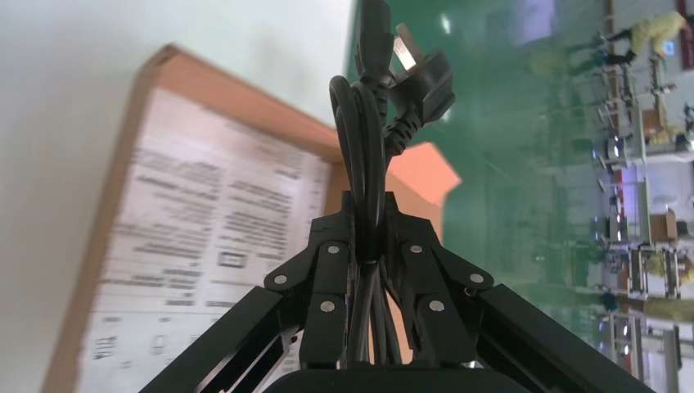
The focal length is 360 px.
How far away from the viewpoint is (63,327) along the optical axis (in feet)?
0.59

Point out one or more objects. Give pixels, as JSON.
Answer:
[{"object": "box", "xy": [229, 90]}, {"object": "cable", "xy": [421, 78]}]

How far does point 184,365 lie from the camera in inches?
2.85

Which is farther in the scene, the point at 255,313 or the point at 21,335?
the point at 21,335

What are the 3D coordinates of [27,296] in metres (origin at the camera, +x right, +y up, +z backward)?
(-0.155, -0.046, -0.170)

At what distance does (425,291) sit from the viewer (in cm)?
9.1

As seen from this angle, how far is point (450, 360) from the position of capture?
71 millimetres

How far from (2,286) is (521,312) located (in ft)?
0.71

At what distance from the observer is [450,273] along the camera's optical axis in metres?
0.10

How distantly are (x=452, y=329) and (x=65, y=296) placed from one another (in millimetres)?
197

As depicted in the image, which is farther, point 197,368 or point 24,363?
point 24,363

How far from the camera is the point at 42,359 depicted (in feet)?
0.57

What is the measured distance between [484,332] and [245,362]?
61mm

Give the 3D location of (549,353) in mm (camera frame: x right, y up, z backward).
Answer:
(43, -33, -76)

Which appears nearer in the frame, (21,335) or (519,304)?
(519,304)

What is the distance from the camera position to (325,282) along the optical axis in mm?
96

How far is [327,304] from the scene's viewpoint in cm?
8.7
